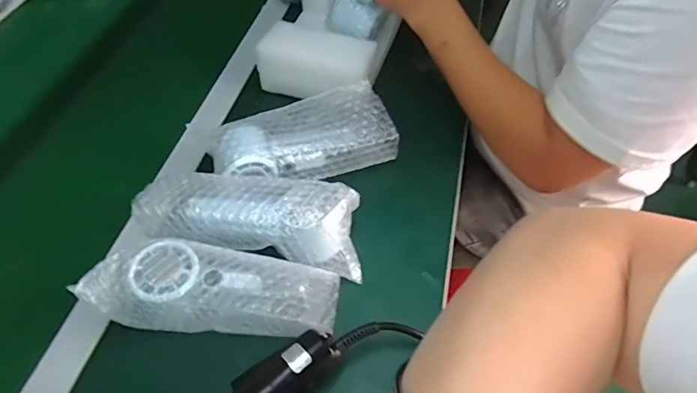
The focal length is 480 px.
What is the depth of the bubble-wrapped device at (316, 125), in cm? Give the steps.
Opposite edges: (213, 166), (391, 117)
Physical size ≈ 20.0 cm
Apparent size = √((391 − 213)² + (166 − 117)²) = 185 px
Depth = focal length × physical size / apparent size = 480 × 20.0 / 185 = 51.9 cm
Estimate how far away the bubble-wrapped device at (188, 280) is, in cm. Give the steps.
Opposite edges: (68, 287), (336, 310)
Physical size ≈ 23.0 cm
Apparent size = √((336 − 68)² + (310 − 287)²) = 269 px
Depth = focal length × physical size / apparent size = 480 × 23.0 / 269 = 41.0 cm
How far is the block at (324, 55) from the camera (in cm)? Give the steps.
Opposite edges: (256, 50), (367, 75)
Physical size ≈ 14.4 cm
Apparent size = √((367 − 256)² + (75 − 50)²) = 114 px
Depth = focal length × physical size / apparent size = 480 × 14.4 / 114 = 60.6 cm
